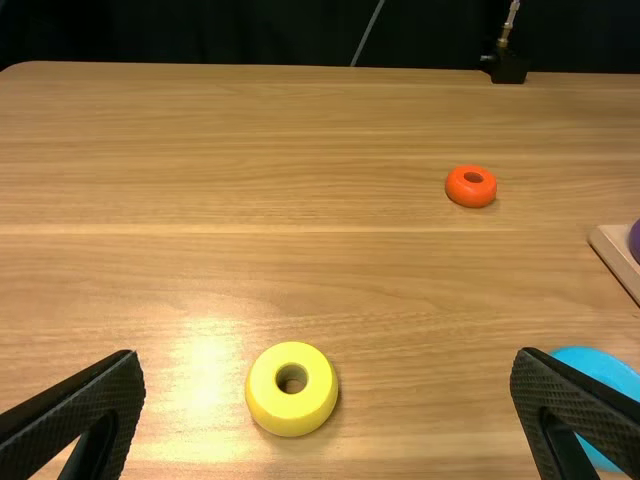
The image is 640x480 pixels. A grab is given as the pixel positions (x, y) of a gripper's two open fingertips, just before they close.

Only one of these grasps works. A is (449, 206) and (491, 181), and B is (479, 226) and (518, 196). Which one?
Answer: A

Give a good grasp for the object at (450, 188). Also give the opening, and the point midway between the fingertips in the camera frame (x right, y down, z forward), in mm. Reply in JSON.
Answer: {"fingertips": [[433, 181], [506, 203]], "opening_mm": 65, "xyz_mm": [129, -40, 346]}

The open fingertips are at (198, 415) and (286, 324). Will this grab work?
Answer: No

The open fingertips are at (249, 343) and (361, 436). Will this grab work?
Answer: Yes

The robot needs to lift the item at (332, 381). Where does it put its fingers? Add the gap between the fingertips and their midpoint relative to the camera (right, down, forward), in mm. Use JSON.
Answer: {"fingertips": [[226, 402], [356, 390]], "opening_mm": 69, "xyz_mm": [-16, 84, 207]}

